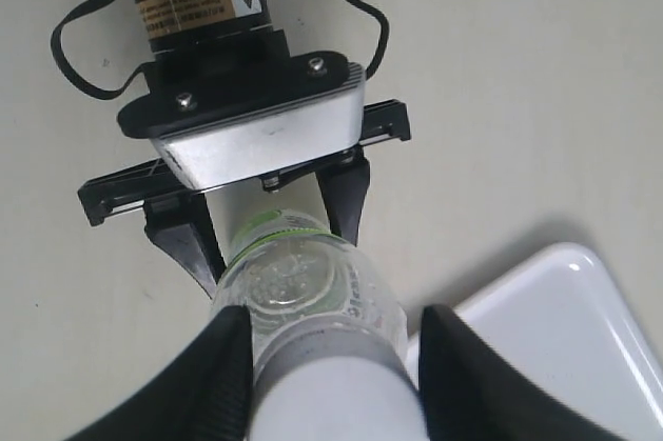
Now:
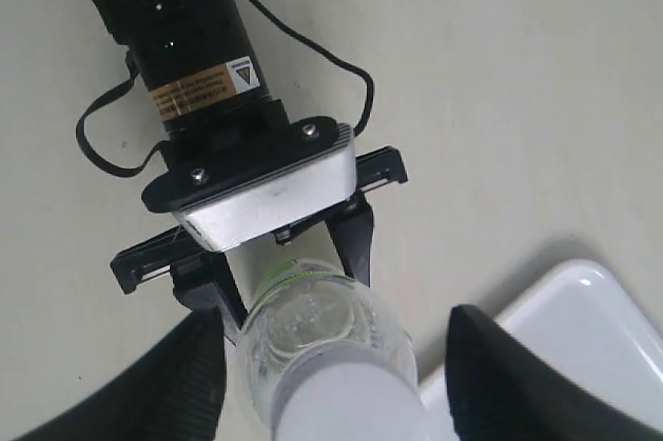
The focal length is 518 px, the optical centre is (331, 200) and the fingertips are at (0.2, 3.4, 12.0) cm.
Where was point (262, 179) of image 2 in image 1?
[257, 114]
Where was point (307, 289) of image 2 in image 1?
[295, 249]
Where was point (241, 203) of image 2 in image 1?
[231, 138]
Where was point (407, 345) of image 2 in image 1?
[398, 314]
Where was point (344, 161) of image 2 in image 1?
[351, 104]
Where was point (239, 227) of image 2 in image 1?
[226, 166]
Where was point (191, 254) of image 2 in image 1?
[168, 191]
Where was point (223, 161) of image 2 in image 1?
[215, 88]
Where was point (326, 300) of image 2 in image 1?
[313, 261]
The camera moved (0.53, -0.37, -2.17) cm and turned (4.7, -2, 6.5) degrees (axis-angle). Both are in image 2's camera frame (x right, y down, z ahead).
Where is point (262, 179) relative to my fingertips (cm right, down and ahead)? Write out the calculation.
Same point in image 1: (257, 114)
Lens distortion: small
Without the rotation = (257, 114) rotated by (-4.7, 2, -6.5) degrees = (269, 165)
Shift in y = 165 - 179 = -14 px
Pixels from centre = 165 - 200 = -35 px
Depth = (focal length · move down - pixels from centre · move ahead) / shift = (518 · (-0.37) - (-35) · (-2.17)) / (-14) = (-191.66 - 75.95) / (-14) = -267.61 / (-14) = 19.1 cm
Right of the camera = (x - centre x) · depth / focal length = (262 - 331) · 19.1 / 518 = -2.5 cm
Down from the camera = (y - centre y) · depth / focal length = (179 - 200) · 19.1 / 518 = -0.8 cm
Offset = (right, down, depth) - fingertips = (-2.5, -0.8, 19.1) - (0.2, 3.4, 12.0) = (-2.7, -4.2, 7.1) cm
Between the fingers? no
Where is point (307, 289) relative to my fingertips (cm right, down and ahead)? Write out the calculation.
Same point in image 1: (295, 249)
Lens distortion: small, but the shift is too small to rely on once the turn is undone
Estimated depth ≈ 19.0 cm
Right of the camera = (x - centre x) · depth / focal length = (307 - 331) · 19.0 / 518 = -0.9 cm
Down from the camera = (y - centre y) · depth / focal length = (289 - 200) · 19.0 / 518 = 3.3 cm
Offset = (right, down, depth) - fingertips = (-0.9, 3.3, 19.0) - (0.2, 3.4, 12.0) = (-1.1, -0.1, 7.0) cm
Between the fingers? no
